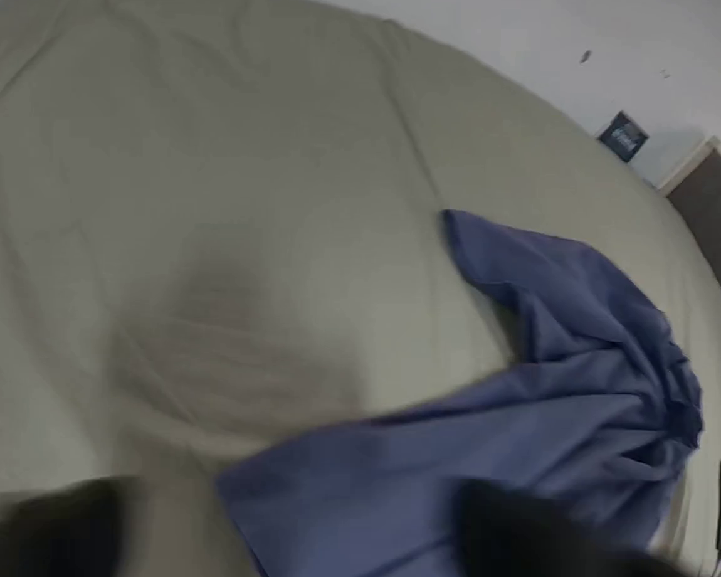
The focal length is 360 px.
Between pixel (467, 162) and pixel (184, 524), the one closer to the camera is pixel (184, 524).
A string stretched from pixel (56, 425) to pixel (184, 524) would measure 3 in.
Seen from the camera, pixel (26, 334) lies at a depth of 5 in.
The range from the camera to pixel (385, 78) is 16 in.
